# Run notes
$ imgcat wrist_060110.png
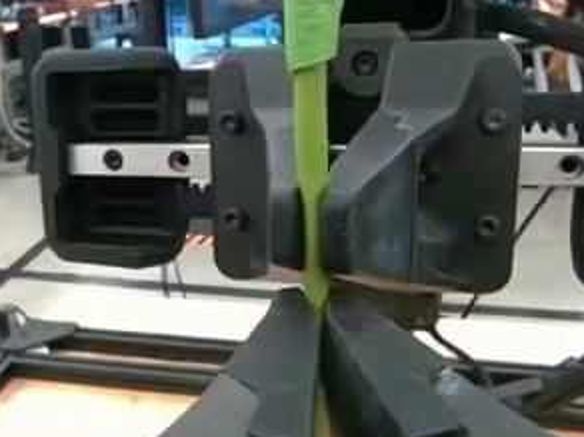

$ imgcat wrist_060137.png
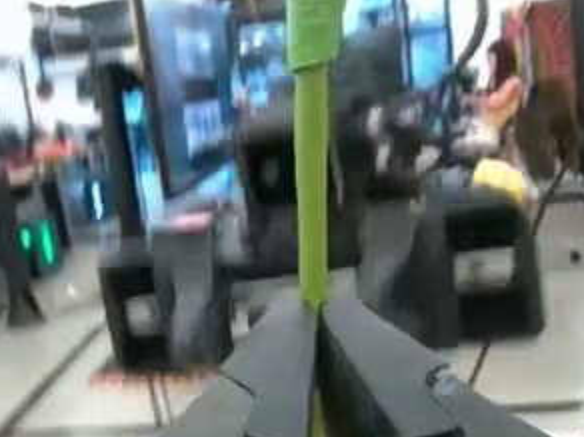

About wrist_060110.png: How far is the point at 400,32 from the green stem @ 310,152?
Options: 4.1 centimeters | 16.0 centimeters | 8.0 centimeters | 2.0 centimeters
8.0 centimeters
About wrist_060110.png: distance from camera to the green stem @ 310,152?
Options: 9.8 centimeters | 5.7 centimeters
9.8 centimeters
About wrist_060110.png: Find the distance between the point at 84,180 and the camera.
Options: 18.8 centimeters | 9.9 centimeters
18.8 centimeters
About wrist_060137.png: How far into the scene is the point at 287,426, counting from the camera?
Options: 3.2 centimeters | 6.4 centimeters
6.4 centimeters
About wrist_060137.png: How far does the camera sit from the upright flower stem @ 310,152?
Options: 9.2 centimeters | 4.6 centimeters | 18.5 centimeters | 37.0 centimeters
9.2 centimeters
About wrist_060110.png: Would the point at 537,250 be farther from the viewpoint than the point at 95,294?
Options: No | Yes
Yes
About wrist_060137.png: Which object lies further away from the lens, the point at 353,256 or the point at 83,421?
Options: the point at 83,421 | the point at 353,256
the point at 83,421
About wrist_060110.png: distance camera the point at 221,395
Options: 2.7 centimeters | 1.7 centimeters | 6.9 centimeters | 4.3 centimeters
6.9 centimeters
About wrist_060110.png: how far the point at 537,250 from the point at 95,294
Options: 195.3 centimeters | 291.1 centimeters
195.3 centimeters
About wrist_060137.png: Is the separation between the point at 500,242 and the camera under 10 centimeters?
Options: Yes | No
No
